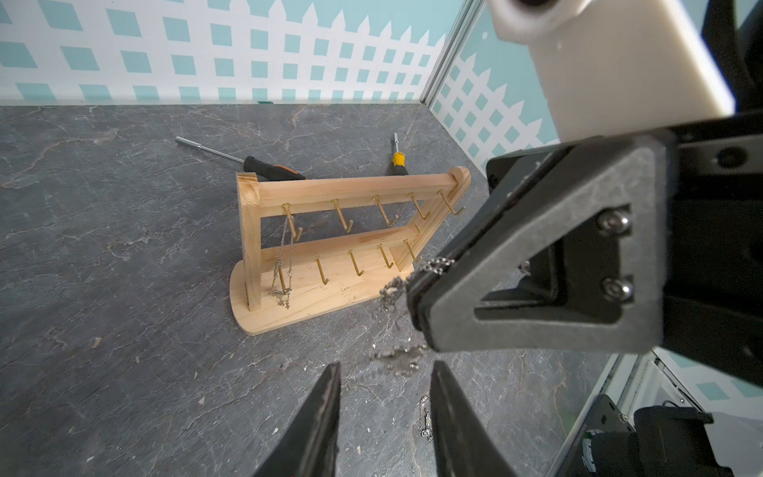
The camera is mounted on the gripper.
Q1. Determine the vertical component, in the gripper camera image, of the peg located at (335,201)'s offset from the gripper's pointing line. [centimetres]
A1. 0.9 up

Q2. What is the current distance between the fingertips and the screwdriver located at (284,171), in centimetres?
A2. 37.2

Q3. How far laterally do the gripper fingers have to travel to be aligned with the peg located at (335,201), in centimetres?
A3. 4.1 to the left

Q4. In the direction the gripper is pointing, how far off is the peg located at (335,201), in centimetres?
A4. 14.6

